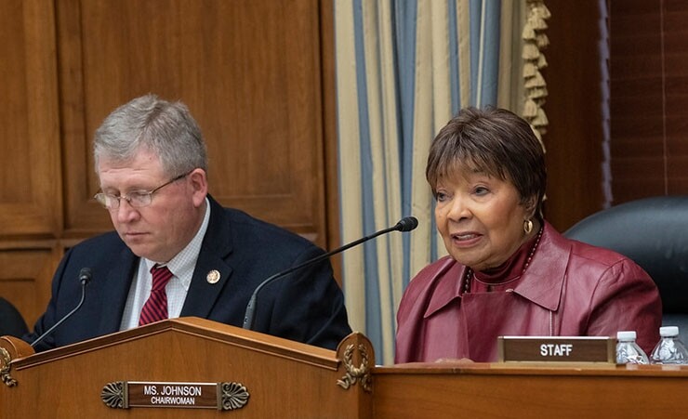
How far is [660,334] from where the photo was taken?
4.26 metres

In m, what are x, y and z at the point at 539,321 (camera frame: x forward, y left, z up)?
(4.69, -0.38, -0.22)

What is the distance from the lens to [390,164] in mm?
7180

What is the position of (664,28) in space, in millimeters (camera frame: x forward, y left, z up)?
(7638, -1009, 571)

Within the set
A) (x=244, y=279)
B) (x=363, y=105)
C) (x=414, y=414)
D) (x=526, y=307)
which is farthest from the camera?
(x=363, y=105)

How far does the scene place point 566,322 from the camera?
4.63m

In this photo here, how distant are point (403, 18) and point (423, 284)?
207cm

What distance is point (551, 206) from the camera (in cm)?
724

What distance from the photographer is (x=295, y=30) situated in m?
7.80

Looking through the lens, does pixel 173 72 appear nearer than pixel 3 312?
No

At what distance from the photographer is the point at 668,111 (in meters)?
7.63

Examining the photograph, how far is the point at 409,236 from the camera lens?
7.10m

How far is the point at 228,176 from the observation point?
796 cm

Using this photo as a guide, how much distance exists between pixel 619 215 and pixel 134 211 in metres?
1.10

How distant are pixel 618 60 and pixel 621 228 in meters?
2.49

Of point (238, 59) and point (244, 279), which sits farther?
point (238, 59)

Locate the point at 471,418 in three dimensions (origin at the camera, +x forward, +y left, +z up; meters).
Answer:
(3.18, -0.17, -0.27)

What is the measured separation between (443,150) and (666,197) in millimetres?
744

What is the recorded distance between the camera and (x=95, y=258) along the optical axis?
605 cm

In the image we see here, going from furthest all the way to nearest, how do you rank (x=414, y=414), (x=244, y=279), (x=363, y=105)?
1. (x=363, y=105)
2. (x=244, y=279)
3. (x=414, y=414)

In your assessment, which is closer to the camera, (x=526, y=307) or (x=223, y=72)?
(x=526, y=307)

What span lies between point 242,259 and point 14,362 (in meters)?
1.88

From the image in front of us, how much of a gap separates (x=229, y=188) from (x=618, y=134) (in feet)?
4.21
